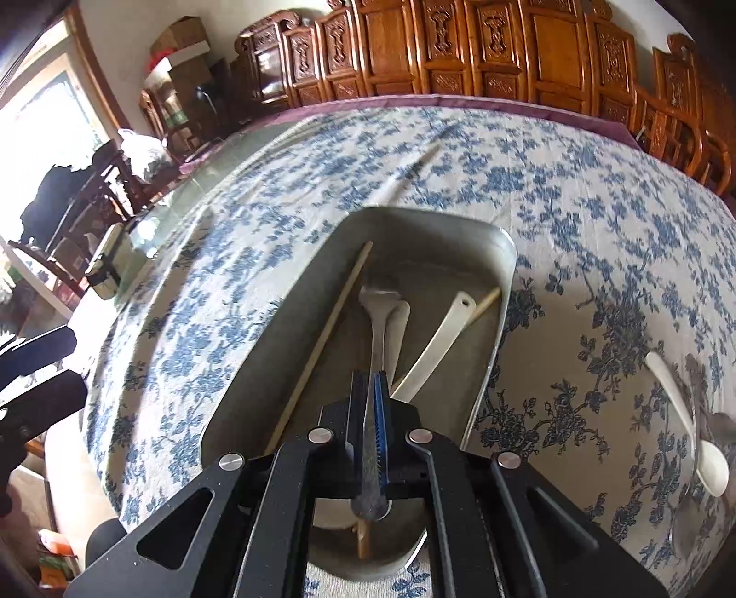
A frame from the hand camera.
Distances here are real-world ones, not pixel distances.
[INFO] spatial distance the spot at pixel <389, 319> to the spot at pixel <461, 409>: 79 mm
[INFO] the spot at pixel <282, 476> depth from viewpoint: 62 mm
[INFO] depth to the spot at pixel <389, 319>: 199 mm
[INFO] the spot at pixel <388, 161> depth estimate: 346 mm
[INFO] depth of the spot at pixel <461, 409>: 158 mm
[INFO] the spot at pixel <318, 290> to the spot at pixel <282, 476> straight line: 141 mm
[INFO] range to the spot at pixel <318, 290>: 191 mm
